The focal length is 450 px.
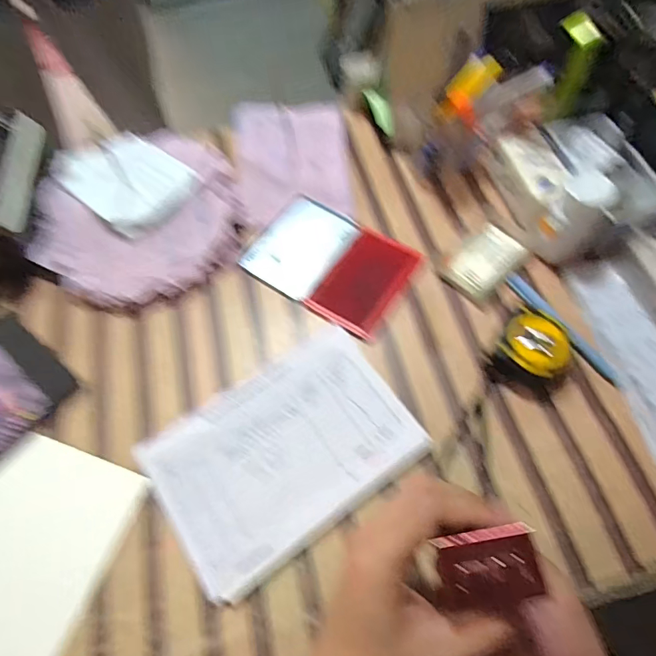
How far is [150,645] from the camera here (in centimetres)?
33.8

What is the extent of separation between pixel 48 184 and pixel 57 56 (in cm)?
51.7

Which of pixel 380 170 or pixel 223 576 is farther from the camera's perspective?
pixel 380 170

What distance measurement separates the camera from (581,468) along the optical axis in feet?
1.265

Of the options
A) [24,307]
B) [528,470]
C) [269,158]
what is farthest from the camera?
[269,158]

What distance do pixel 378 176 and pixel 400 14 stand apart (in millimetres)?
165

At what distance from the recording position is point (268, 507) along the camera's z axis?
0.372 meters

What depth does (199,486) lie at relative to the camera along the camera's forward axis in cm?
37.6

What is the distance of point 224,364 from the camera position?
1.456 ft

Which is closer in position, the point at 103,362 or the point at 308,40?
the point at 103,362

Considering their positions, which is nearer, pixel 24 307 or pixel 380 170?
pixel 24 307

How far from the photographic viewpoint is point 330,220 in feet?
1.705

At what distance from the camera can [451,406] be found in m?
0.415

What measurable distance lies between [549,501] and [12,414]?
1.597 feet

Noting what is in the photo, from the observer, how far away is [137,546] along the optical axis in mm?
368

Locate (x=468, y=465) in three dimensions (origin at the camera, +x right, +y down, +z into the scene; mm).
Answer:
(122, 119, 392)

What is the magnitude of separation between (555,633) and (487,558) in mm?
83

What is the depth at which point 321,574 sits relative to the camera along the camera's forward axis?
0.353 metres

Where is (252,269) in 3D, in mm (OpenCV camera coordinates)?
(-82, -64, 491)

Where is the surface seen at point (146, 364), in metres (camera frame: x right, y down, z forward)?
(-0.179, 0.036, 0.446)

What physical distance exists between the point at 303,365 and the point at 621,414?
0.290 m

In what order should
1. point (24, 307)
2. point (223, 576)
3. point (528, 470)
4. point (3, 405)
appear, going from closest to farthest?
point (223, 576) < point (528, 470) < point (3, 405) < point (24, 307)

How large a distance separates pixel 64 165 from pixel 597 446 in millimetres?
607
